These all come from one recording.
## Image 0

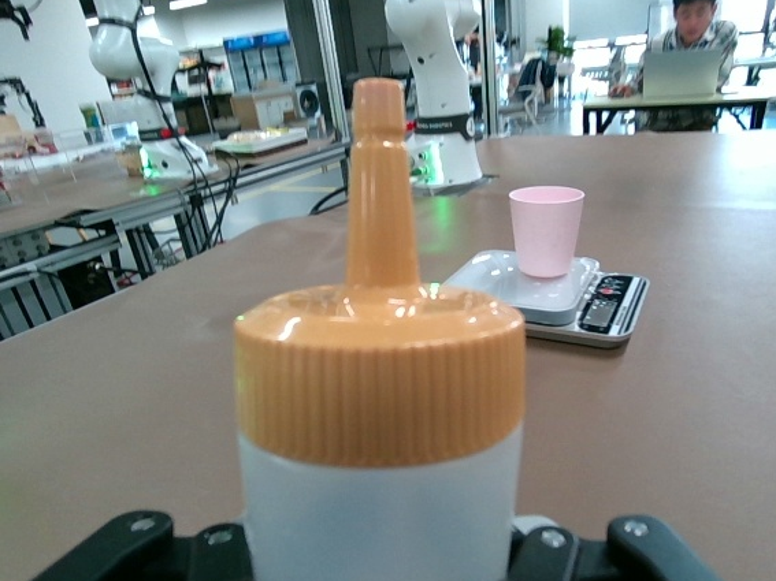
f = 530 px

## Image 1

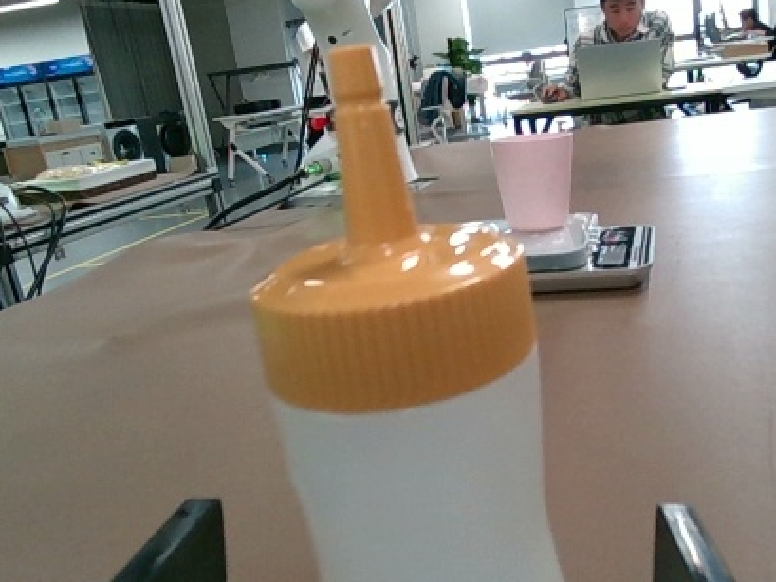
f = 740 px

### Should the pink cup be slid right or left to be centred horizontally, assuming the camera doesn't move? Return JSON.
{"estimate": "left"}

